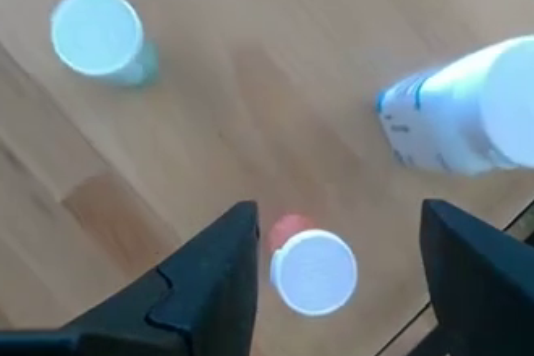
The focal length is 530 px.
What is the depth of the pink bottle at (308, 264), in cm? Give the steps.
Actual size ≈ 2.6 cm
Edge pixels: (286, 303), (328, 232)
Apparent size = √((328 − 286)² + (303 − 232)²) = 82 px
Depth = focal length × actual size ÷ apparent size = 530 × 2.6 ÷ 82 = 16.8 cm
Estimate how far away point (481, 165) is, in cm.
17.0
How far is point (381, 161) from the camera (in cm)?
23.5
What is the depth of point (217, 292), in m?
0.069
